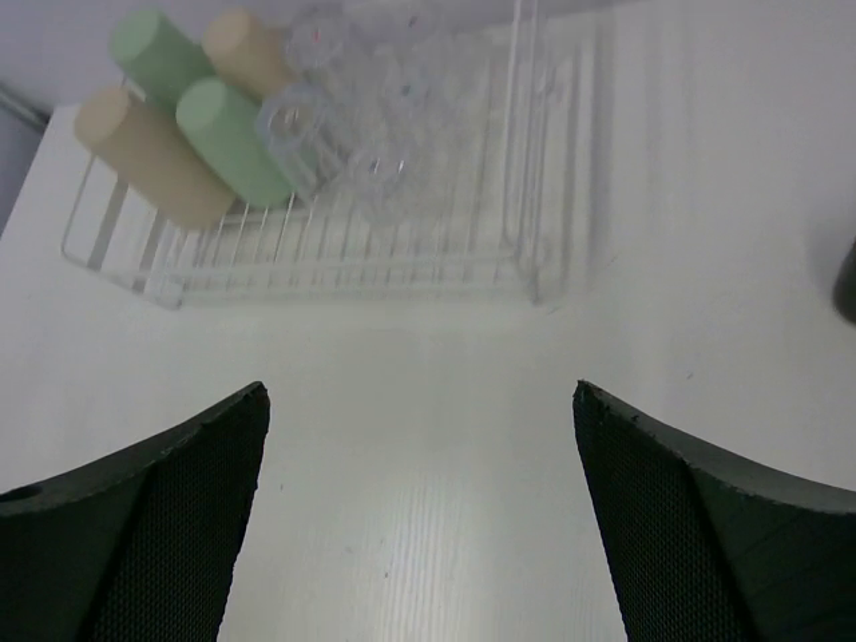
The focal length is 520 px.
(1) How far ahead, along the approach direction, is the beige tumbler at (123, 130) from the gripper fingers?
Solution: 32.9 cm
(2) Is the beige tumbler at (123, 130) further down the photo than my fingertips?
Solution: No
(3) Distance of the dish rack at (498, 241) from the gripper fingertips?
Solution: 34.2 cm
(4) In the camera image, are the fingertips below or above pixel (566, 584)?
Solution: Above
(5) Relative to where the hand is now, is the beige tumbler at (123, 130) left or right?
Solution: Left
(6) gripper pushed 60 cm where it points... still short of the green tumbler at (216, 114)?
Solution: No
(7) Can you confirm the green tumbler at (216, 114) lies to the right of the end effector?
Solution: No
